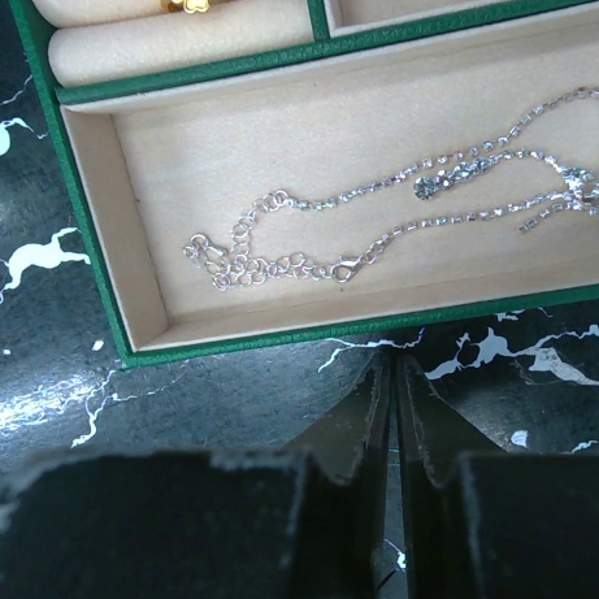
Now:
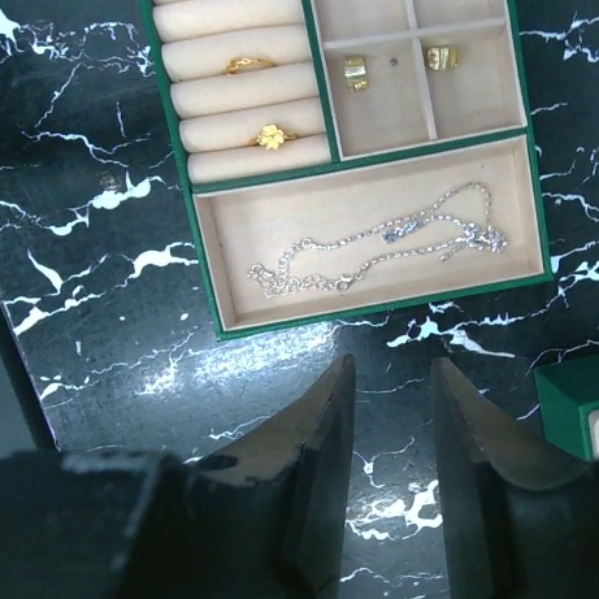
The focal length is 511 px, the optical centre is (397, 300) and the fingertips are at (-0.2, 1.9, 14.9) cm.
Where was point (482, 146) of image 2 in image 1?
out of view
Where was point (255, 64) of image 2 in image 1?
out of view
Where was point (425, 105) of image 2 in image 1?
out of view
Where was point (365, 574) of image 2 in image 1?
out of view
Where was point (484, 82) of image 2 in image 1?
out of view
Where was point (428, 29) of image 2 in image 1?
out of view
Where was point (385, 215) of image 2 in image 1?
[420, 148]
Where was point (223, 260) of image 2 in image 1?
[142, 227]
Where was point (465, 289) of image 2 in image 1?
[564, 290]
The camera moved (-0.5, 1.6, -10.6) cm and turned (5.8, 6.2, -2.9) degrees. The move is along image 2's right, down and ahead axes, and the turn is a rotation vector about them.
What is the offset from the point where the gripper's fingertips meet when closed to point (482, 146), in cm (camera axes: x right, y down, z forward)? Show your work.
Match in image 1: out of view, so can't triangulate
Estimated depth ≈ 22.4 cm
Right of the camera = (x - centre x) * depth / focal length = (482 - 397) * 22.4 / 511 = 3.7 cm
Down from the camera = (y - centre y) * depth / focal length = (146 - 300) * 22.4 / 511 = -6.8 cm
Offset = (right, down, depth) - fingertips = (3.7, -6.8, 22.4) - (-0.2, 1.9, 14.9) = (3.9, -8.7, 7.5) cm
Between the fingers? no
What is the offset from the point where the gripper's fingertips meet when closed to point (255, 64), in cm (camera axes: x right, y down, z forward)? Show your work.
Match in image 1: out of view, so can't triangulate
Estimated depth ≈ 21.6 cm
Right of the camera ≈ -6.1 cm
Down from the camera ≈ -10.1 cm
Offset = (right, down, depth) - fingertips = (-6.1, -10.1, 21.6) - (-0.2, 1.9, 14.9) = (-5.9, -12.0, 6.7) cm
Between the fingers? no
